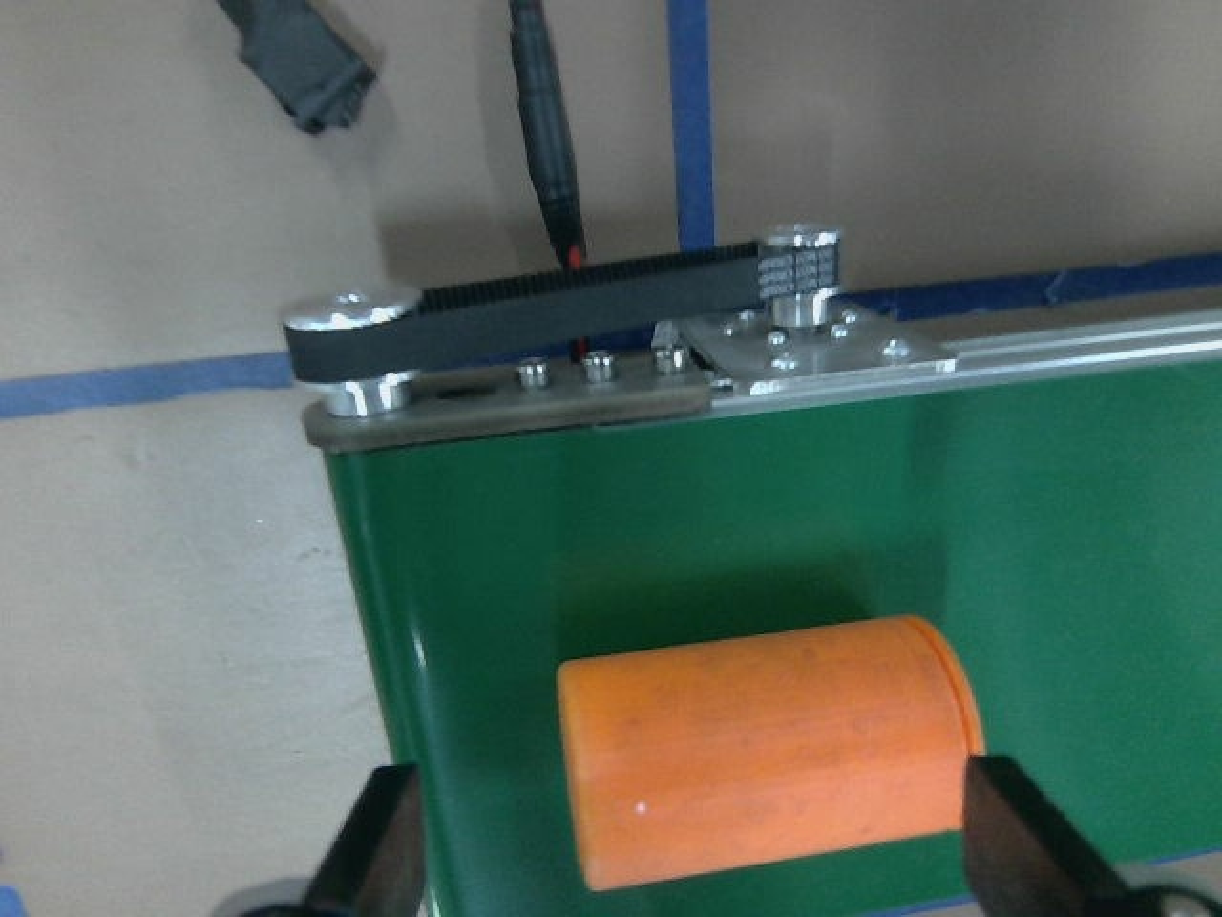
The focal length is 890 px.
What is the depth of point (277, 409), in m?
0.24
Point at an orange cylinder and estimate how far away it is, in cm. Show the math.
Pixel: (799, 744)
Edges: (568, 777), (978, 719)
Apparent size = √((978 - 568)² + (777 - 719)²) = 414 px
Real size ≈ 8.4 cm
Depth = focal length × real size / apparent size = 890 × 8.4 / 414 = 18.1 cm
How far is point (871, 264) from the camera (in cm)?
24.9
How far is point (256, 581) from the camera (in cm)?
25.9
